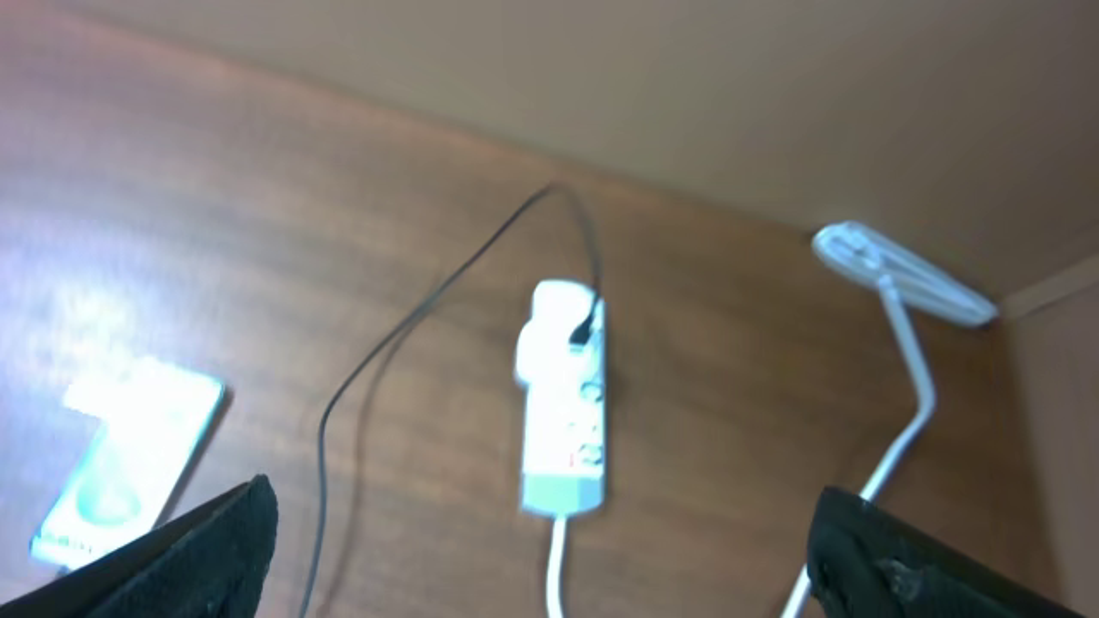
> what depth is the socket at
0.467 m
> Hey, how wide's the socket?
0.071 m
> What would the socket measure tip to tip?
0.212 m
